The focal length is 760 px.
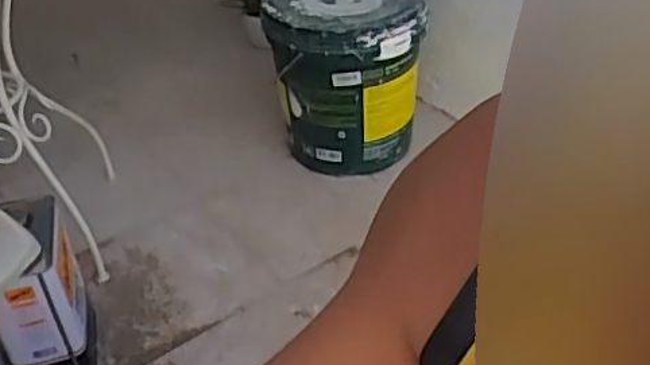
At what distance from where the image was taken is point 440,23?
1379mm

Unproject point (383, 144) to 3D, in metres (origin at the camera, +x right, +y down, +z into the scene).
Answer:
(0.113, -0.073, 1.459)

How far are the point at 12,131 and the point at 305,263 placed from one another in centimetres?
53.2

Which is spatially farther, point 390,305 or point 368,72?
point 368,72

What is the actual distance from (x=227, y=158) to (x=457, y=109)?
49.4 centimetres

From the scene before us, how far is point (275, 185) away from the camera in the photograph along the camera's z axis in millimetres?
1452

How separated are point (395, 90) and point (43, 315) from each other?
28.01 inches

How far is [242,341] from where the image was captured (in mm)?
1169

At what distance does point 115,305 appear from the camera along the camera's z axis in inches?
48.67

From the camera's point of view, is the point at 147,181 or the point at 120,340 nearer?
the point at 120,340

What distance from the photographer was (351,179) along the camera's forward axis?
1488 millimetres

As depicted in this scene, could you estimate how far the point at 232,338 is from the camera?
1.170 m

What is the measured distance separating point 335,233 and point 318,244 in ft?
0.136

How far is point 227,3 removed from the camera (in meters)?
1.811

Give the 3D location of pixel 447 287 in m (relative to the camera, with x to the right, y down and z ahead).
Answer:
(0.045, 0.038, 0.279)

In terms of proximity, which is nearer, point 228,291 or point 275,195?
point 228,291

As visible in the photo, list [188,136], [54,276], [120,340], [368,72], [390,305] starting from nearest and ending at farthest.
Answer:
[390,305]
[54,276]
[120,340]
[368,72]
[188,136]

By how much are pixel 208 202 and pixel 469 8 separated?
600 millimetres

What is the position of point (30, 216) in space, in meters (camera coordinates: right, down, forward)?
(-0.418, 0.048, 1.083)

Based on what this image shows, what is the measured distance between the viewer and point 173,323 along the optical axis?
3.950 ft

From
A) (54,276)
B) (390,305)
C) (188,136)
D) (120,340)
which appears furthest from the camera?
(188,136)

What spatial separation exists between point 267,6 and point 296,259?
449mm

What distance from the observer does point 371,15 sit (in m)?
1.324
